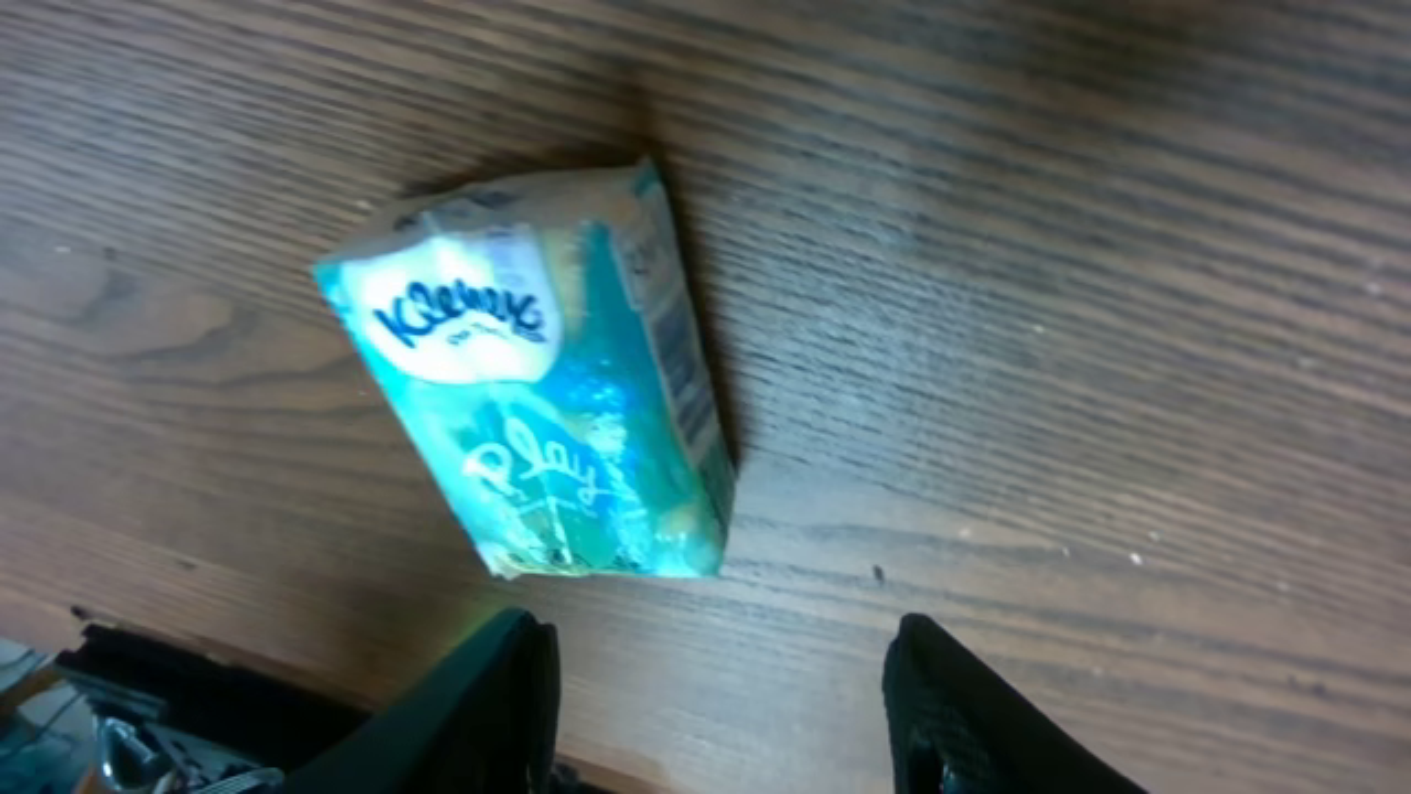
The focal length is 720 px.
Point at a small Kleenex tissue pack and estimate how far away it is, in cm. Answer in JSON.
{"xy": [508, 296], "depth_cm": 10.2}
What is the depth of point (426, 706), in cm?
6.7
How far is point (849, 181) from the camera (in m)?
0.11
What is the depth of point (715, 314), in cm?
12.9
